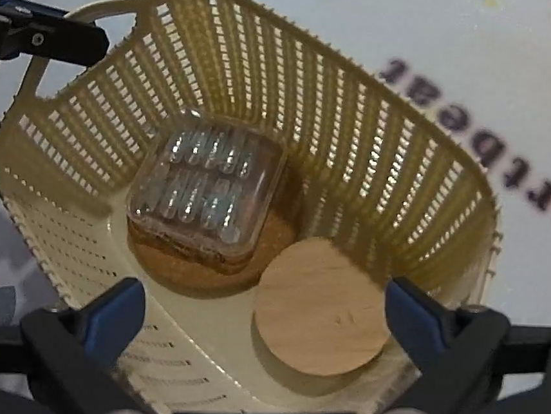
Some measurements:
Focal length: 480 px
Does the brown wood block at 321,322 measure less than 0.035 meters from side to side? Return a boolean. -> false
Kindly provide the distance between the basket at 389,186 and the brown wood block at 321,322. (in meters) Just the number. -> 0.070
